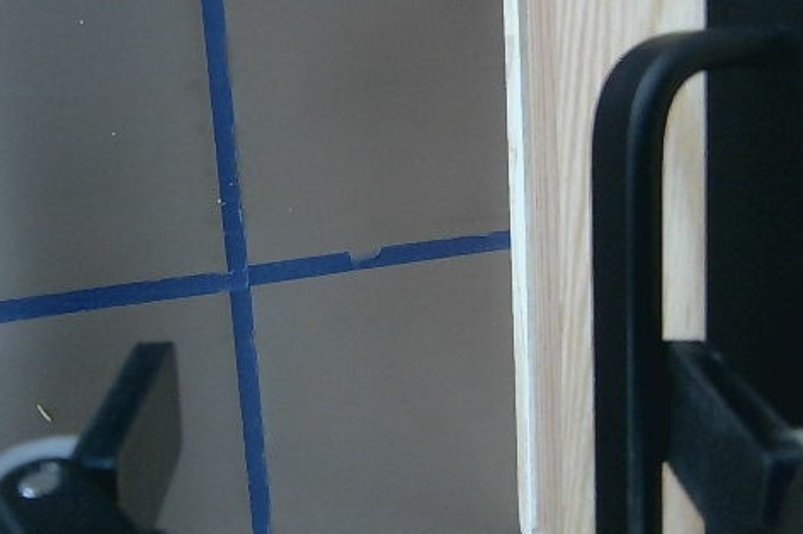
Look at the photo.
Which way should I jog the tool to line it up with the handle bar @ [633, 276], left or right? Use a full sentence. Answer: In the photo, the handle bar @ [633, 276] is found to the right of the gripper.
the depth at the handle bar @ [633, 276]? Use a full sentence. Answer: In this image, the depth of the handle bar @ [633, 276] is roughly 13.6 cm.
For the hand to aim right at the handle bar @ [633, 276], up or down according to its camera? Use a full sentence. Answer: In the camera picture, the vertical way to aim at the handle bar @ [633, 276] is up.
